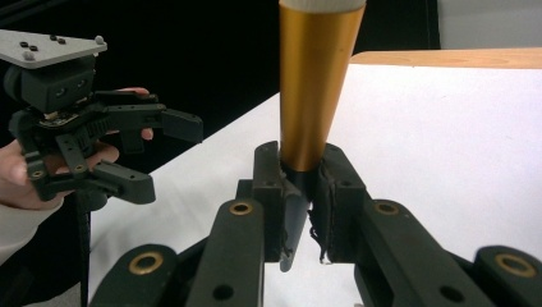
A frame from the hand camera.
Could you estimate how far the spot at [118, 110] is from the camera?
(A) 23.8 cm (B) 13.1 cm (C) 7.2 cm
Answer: (A) 23.8 cm
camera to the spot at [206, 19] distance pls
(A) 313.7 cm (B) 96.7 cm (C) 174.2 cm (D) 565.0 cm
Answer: (B) 96.7 cm
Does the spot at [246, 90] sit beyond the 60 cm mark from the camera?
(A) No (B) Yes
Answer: (B) Yes
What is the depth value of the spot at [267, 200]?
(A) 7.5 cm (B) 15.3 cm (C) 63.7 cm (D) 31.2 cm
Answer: (A) 7.5 cm
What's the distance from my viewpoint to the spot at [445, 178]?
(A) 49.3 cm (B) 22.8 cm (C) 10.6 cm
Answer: (B) 22.8 cm
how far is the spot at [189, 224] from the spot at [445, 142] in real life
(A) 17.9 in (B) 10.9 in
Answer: (B) 10.9 in
